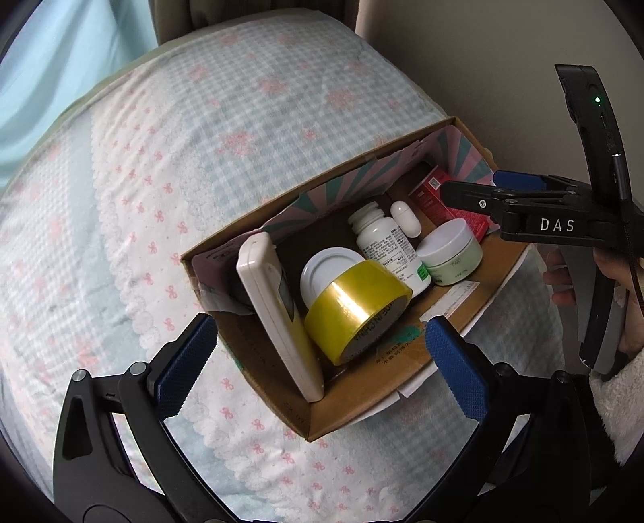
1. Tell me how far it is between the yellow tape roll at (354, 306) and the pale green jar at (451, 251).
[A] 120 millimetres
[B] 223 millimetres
[A] 120 millimetres
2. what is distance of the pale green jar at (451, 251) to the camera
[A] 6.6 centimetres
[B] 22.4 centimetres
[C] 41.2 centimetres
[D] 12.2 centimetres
[B] 22.4 centimetres
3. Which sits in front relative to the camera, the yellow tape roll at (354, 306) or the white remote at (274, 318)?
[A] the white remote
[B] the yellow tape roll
[A] the white remote
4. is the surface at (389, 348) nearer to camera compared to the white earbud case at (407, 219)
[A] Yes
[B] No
[A] Yes
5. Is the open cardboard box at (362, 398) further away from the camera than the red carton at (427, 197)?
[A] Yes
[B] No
[B] No
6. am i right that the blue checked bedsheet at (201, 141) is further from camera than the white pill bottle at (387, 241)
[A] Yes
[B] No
[A] Yes
